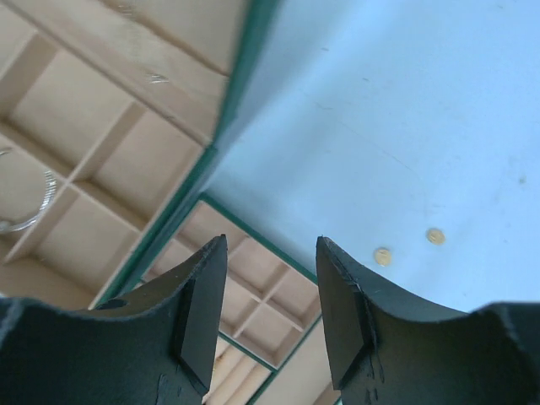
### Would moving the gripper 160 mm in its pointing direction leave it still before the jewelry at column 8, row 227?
No

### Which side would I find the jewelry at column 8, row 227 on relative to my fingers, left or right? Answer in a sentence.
The jewelry at column 8, row 227 lies to the gripper's left.

